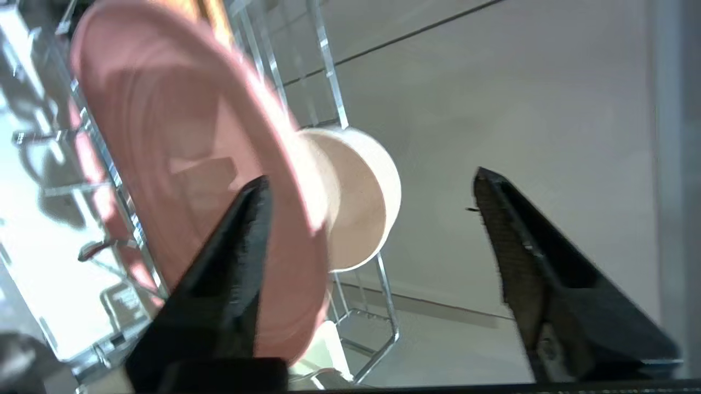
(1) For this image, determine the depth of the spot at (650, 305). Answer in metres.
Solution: 0.290 metres.
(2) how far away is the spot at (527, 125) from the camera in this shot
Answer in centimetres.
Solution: 30.0 centimetres.
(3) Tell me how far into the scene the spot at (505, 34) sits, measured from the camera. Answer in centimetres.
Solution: 28.5 centimetres.
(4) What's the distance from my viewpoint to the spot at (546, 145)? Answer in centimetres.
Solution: 29.6 centimetres.
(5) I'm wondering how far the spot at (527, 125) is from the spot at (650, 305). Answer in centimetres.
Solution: 17.9 centimetres.
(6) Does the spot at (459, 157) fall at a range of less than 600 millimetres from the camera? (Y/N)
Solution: Y.
